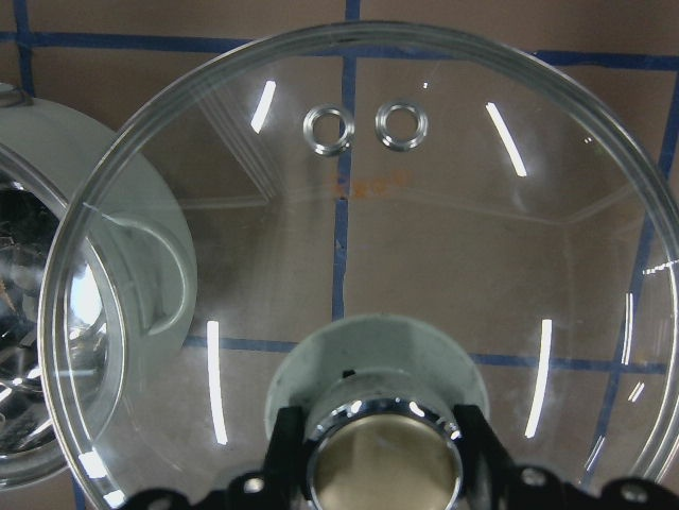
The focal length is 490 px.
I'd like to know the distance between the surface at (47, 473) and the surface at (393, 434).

28.7 centimetres.

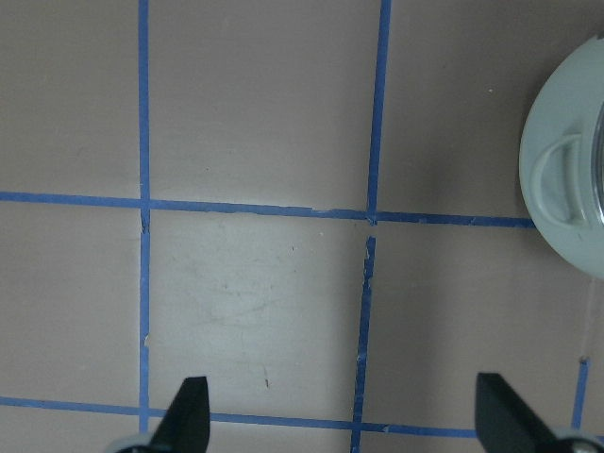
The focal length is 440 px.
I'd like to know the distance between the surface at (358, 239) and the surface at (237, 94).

19.3 centimetres.

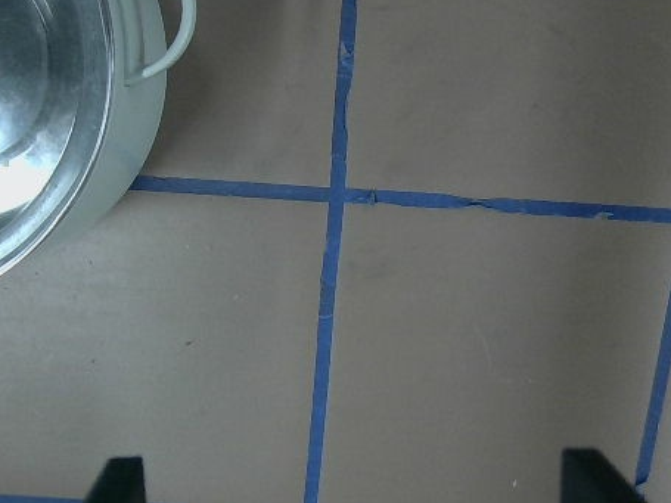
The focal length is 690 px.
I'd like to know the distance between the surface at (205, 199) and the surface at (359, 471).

22.2 centimetres.

